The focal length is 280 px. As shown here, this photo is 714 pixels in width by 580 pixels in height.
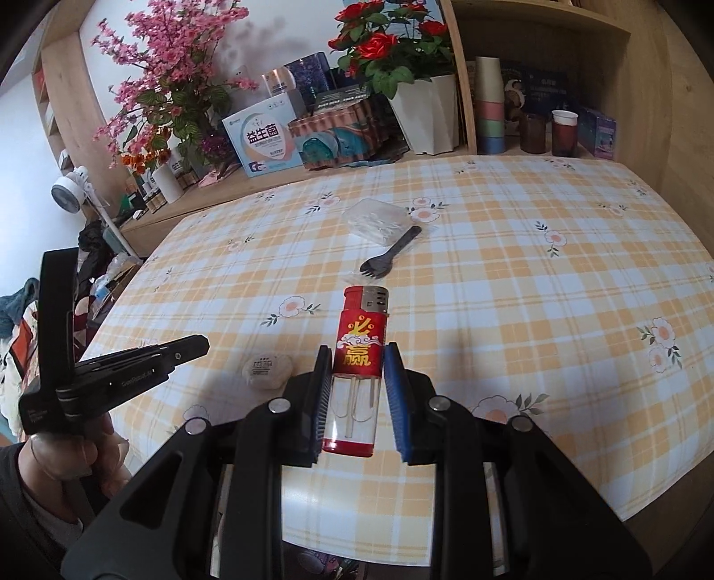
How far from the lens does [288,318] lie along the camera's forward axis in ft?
0.933

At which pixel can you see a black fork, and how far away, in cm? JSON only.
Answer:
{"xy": [391, 255], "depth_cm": 30.9}

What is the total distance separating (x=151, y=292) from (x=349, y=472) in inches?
19.13

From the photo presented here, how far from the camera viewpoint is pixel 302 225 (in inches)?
16.58

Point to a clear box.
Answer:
(377,221)

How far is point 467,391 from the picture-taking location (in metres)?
0.183

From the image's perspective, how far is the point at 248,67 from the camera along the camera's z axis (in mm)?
777

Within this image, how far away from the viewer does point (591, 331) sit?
177 mm

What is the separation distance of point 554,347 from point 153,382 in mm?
292

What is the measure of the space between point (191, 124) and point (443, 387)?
1.252 meters

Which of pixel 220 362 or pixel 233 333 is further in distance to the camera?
pixel 233 333

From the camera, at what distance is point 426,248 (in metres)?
0.307

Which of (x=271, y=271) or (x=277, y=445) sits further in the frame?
(x=271, y=271)

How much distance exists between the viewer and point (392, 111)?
2.312ft

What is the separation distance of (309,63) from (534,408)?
0.911m

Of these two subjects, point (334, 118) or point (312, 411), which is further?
point (334, 118)

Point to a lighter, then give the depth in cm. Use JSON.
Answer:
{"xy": [359, 352], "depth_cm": 12.2}

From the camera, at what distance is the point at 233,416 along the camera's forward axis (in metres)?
0.213

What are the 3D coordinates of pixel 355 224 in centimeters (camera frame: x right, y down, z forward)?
(-0.3, -8.0, 35.2)

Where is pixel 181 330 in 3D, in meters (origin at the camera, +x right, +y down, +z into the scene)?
(-0.241, 0.062, 0.317)
